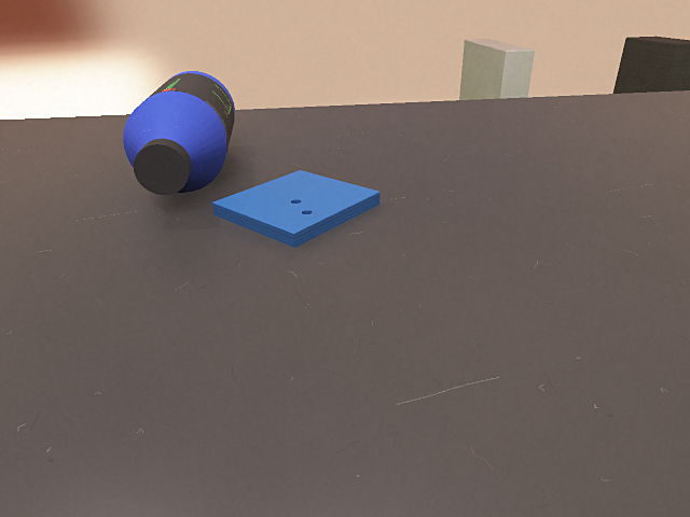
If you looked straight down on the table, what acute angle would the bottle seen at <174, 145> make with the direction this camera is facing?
roughly 7 degrees
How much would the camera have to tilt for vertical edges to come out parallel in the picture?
roughly 29 degrees
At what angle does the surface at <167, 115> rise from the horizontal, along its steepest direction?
roughly 31 degrees
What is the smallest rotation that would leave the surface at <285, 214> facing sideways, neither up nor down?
roughly 90 degrees
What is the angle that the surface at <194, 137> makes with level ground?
roughly 63 degrees
